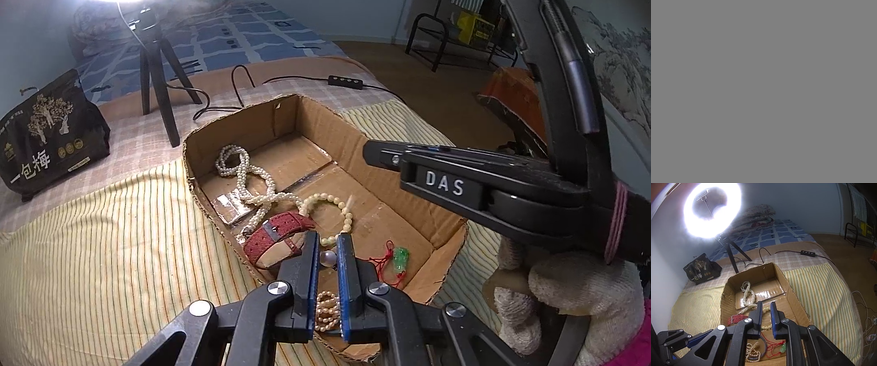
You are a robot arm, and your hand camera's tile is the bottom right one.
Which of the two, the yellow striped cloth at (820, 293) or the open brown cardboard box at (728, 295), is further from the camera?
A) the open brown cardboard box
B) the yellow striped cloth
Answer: A
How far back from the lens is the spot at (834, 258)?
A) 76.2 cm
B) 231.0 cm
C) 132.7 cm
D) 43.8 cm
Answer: A
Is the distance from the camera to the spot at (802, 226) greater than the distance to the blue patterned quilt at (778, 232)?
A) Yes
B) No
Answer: A
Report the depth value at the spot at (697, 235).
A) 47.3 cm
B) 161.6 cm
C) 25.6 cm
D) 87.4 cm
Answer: C
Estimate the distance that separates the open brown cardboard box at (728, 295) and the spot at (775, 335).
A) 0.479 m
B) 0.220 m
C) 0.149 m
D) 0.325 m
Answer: B
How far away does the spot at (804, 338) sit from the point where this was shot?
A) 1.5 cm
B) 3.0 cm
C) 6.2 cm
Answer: C
